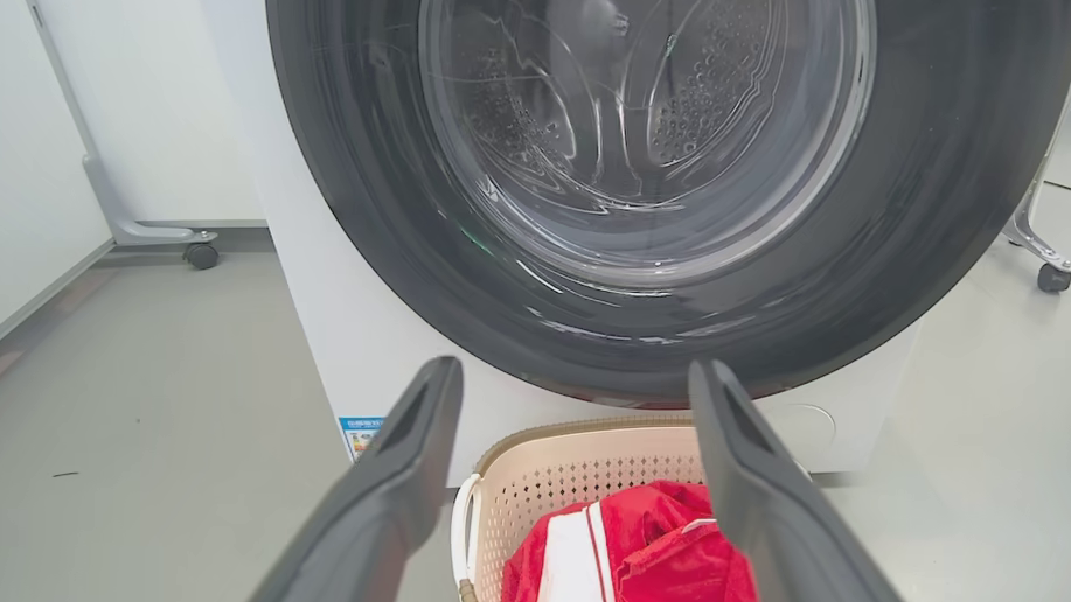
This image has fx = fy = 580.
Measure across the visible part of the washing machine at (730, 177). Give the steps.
Physical size ≈ 51.9 cm
Opposite edges: (256, 177), (1030, 177)
Apparent size = 1030 - 256 = 774 px
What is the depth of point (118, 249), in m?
1.144
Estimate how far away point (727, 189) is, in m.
0.468
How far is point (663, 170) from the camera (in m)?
0.478
